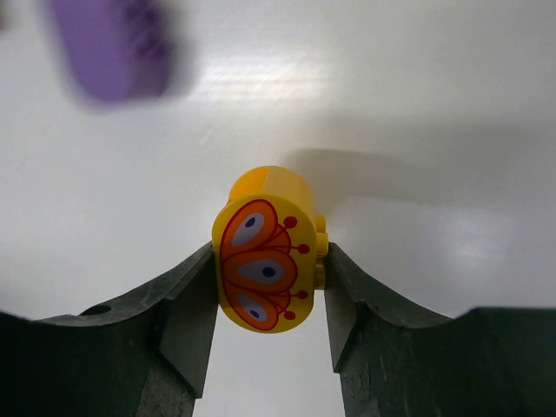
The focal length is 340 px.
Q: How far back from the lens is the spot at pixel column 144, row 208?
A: The camera is separated from the spot at pixel column 144, row 208 by 8.7in.
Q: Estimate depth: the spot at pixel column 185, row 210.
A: The spot at pixel column 185, row 210 sits 8.4in from the camera.
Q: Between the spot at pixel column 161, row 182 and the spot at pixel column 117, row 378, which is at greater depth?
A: Between the spot at pixel column 161, row 182 and the spot at pixel column 117, row 378, the more distant from the lens is the spot at pixel column 161, row 182.
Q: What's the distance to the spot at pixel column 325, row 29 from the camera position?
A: The camera depth at the spot at pixel column 325, row 29 is 6.2in.
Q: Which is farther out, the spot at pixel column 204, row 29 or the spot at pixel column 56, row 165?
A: Checking the spot at pixel column 204, row 29 against the spot at pixel column 56, row 165, the farther from the camera turns out to be the spot at pixel column 56, row 165.
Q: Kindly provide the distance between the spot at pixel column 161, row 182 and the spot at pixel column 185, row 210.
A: The spot at pixel column 161, row 182 and the spot at pixel column 185, row 210 sit about 0.9in from each other.
